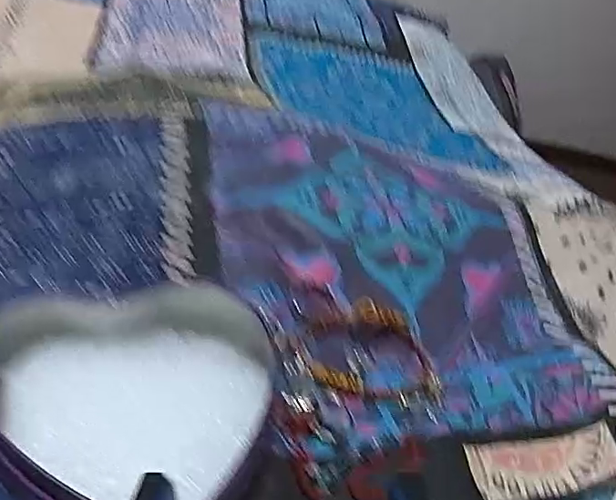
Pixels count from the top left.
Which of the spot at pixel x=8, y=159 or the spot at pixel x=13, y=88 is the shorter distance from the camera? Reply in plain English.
Going with the spot at pixel x=8, y=159.
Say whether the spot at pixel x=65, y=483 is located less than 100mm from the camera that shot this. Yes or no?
No.
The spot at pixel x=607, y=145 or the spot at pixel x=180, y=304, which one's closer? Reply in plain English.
That would be the spot at pixel x=180, y=304.
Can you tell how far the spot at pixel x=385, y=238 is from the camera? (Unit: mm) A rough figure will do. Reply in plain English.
The spot at pixel x=385, y=238 sits about 286mm away.
